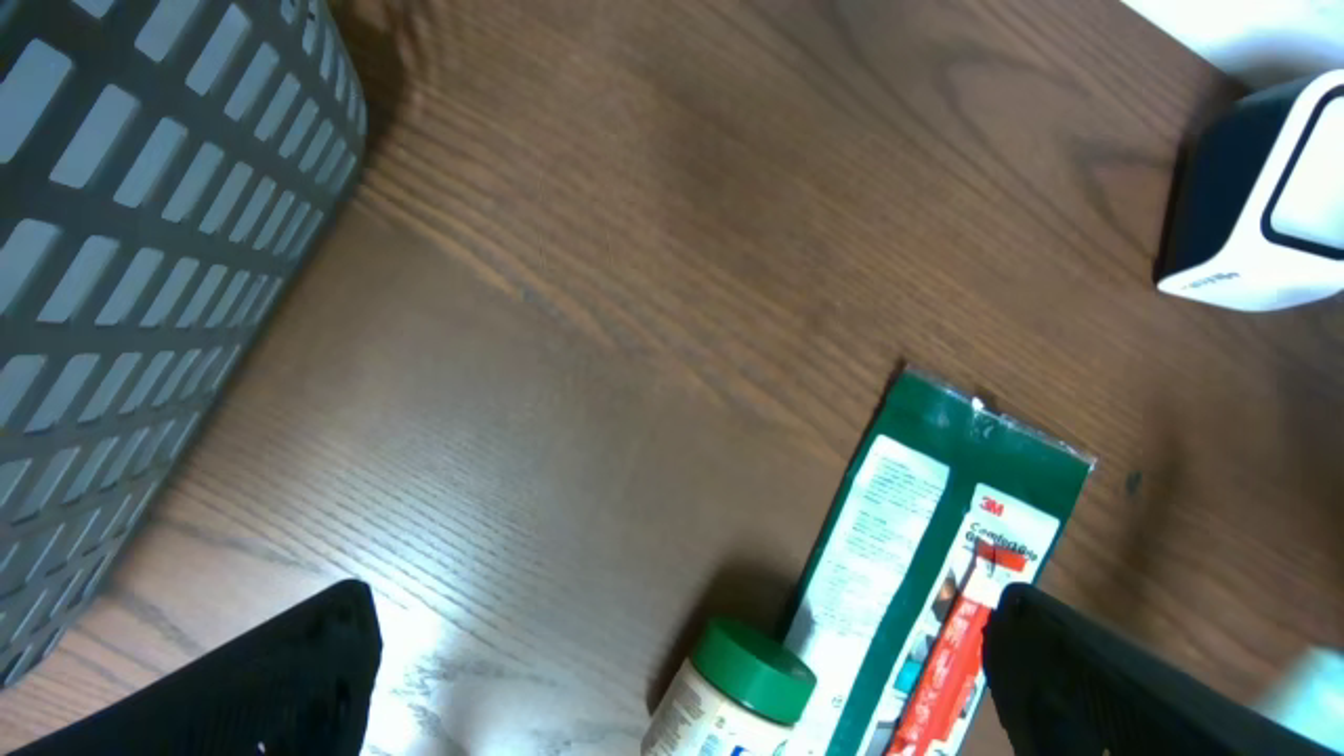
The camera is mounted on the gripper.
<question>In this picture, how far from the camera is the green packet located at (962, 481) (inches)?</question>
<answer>16 in</answer>
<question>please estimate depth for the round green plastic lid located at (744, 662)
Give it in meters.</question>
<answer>0.34 m</answer>
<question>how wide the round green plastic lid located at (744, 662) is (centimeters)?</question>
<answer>4 cm</answer>
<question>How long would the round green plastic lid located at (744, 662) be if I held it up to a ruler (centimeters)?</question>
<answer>6 cm</answer>
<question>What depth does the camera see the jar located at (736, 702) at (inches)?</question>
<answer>13 in</answer>
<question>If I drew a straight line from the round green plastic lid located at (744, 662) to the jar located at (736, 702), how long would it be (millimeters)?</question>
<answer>20 mm</answer>
